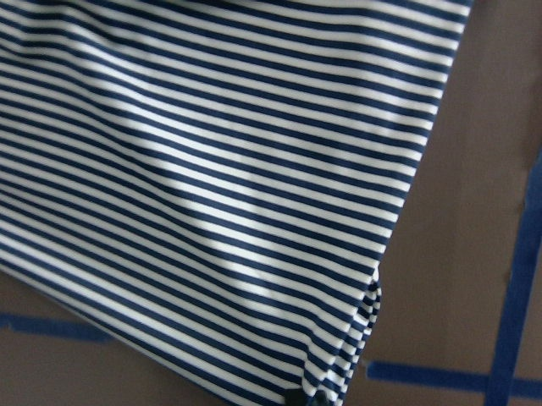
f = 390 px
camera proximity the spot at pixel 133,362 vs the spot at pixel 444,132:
The spot at pixel 444,132.
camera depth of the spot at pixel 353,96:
17.1 centimeters.
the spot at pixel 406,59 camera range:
16.7 centimeters.
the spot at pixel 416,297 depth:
18.0 centimeters.
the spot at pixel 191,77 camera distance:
18.6 centimeters.
